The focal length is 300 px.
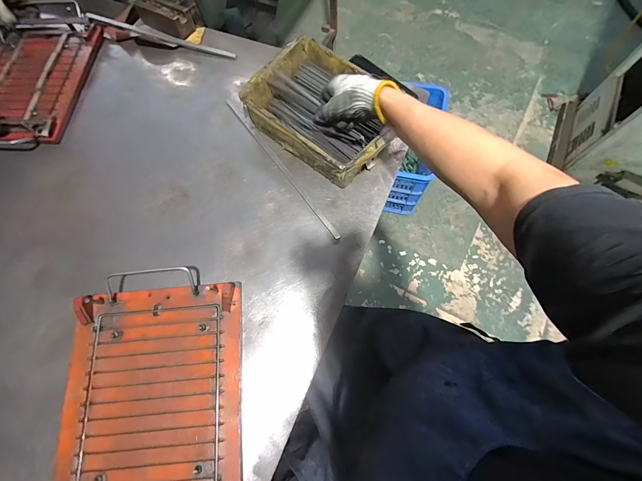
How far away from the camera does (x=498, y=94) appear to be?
1405 mm

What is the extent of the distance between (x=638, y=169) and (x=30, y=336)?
167.4cm

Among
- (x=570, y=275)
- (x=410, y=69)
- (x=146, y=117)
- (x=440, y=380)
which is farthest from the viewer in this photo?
(x=410, y=69)

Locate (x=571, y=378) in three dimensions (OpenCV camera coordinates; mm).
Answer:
(145, 80, 172)

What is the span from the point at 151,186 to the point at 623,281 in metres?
0.62

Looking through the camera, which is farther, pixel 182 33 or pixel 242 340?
pixel 182 33

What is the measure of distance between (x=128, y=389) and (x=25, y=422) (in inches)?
6.19

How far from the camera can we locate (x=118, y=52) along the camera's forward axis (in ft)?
2.13

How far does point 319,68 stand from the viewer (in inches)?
21.87

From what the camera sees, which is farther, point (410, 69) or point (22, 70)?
point (410, 69)

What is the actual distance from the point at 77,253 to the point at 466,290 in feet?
3.83

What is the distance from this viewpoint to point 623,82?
3.528 ft

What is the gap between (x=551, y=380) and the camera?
0.19 metres

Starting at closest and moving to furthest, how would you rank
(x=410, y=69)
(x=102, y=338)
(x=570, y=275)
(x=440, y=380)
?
(x=570, y=275), (x=440, y=380), (x=102, y=338), (x=410, y=69)

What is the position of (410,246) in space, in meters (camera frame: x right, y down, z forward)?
(0.363, 0.023, 1.215)

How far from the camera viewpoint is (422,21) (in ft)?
5.21

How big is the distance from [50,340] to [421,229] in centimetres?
115.5

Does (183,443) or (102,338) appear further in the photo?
(102,338)

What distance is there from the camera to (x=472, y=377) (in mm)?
245

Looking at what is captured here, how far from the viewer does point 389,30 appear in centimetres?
157.5

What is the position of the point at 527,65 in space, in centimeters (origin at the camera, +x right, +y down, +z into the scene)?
(99.3, -84.2, 143.4)

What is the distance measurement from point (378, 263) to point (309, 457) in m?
0.76

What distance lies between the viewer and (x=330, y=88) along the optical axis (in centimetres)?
45.8
